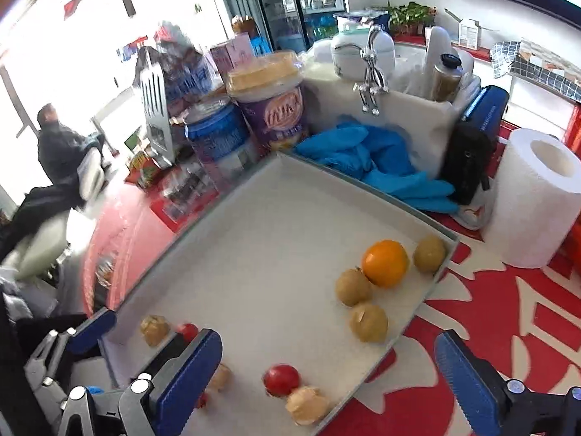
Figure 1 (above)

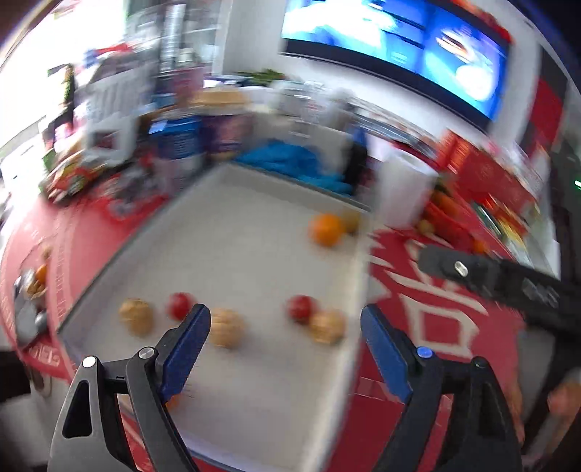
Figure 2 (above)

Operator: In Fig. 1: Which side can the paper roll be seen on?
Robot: Right.
